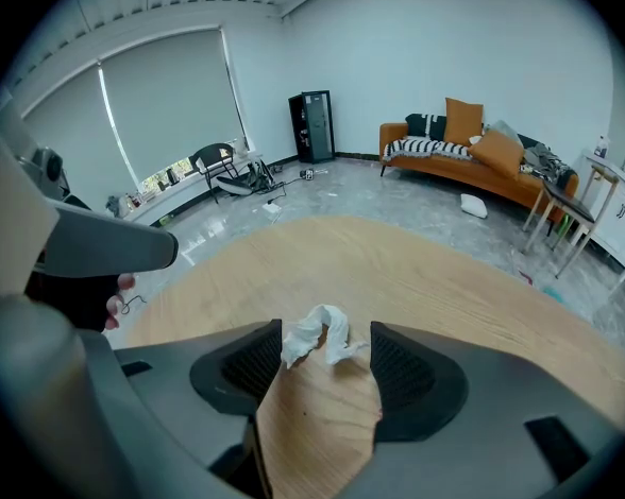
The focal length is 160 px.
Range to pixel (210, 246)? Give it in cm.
It's roughly 109.0 cm from the lens.
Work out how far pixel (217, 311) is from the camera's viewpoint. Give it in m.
Roughly 0.151 m from the viewpoint.
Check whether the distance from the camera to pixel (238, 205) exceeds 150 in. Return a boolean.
false
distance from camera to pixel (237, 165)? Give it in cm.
206.4 cm, roughly.
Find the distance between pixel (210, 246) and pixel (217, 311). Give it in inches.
It's about 45.2 in.
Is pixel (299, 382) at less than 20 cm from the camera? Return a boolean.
true
